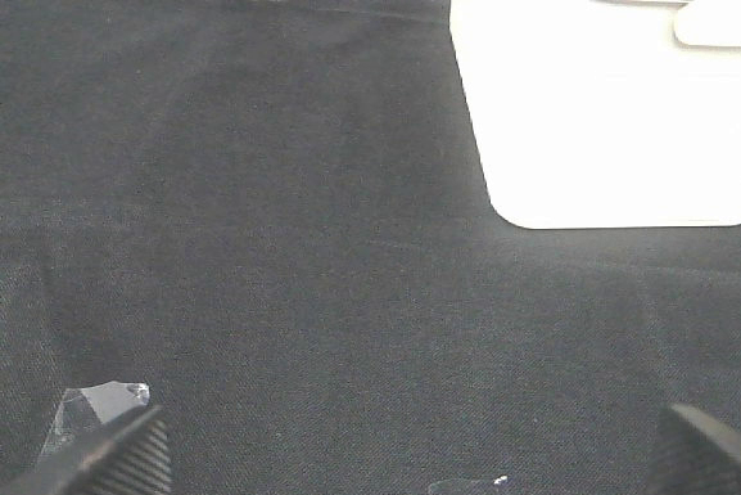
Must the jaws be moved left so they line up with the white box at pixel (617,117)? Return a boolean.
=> false
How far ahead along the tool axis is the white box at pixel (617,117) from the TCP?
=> 31.3 cm
